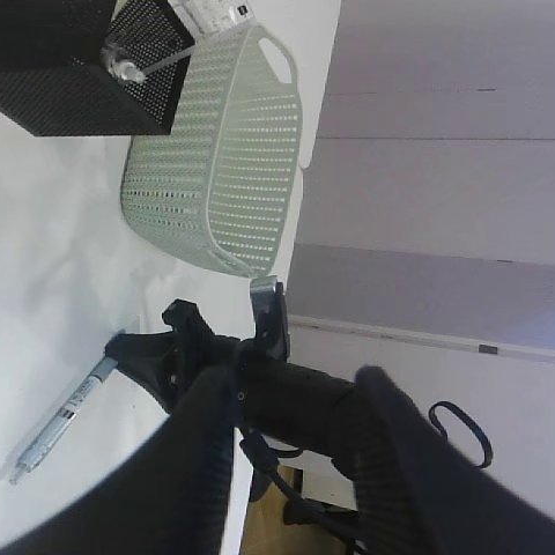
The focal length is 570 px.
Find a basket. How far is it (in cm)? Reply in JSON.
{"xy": [206, 191], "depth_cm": 43.0}
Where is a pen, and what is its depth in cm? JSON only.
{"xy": [51, 433], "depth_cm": 42.3}
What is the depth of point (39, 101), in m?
0.345
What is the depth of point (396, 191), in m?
1.899
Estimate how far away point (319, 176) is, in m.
2.012
